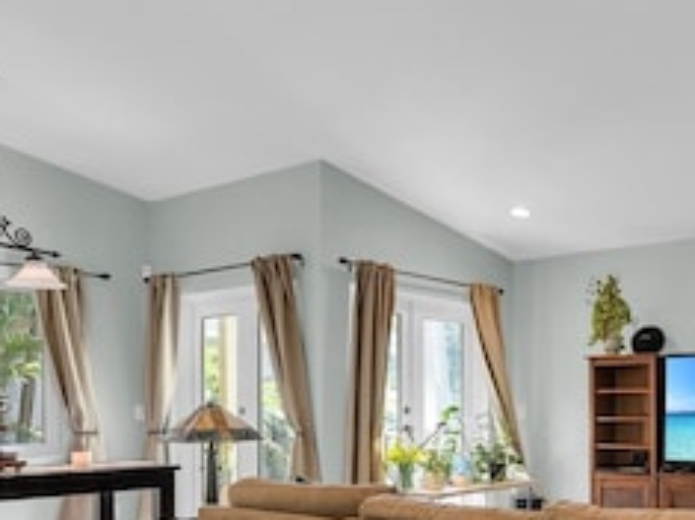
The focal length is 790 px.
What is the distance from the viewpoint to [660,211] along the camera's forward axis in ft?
16.9

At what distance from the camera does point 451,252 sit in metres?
6.19

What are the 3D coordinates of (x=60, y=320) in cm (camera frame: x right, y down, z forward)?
(-178, 46, 596)

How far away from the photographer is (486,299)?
6.25 metres

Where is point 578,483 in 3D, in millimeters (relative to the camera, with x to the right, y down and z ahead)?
(1806, 1762, 5948)

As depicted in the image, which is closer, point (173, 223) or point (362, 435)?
point (362, 435)

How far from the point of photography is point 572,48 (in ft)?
12.0

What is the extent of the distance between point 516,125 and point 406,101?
1.94ft

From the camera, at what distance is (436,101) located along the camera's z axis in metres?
4.37

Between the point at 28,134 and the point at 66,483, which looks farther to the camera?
the point at 28,134

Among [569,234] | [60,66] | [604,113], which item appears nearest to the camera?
[604,113]

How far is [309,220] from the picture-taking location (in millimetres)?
5415

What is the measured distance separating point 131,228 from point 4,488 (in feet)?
8.38

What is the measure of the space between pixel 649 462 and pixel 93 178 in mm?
4373

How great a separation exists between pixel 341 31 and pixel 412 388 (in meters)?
2.86

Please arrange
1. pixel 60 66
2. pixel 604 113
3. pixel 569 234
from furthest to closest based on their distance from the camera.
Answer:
pixel 569 234 → pixel 60 66 → pixel 604 113

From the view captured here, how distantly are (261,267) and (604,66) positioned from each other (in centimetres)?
265

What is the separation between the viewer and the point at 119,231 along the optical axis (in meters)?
6.46

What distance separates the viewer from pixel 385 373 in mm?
5436

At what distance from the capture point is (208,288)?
20.0 feet

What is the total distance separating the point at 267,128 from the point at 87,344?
6.90 feet

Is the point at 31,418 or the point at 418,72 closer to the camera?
the point at 418,72

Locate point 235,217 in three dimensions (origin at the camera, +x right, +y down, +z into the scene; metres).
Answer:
(-0.68, -0.25, 5.94)
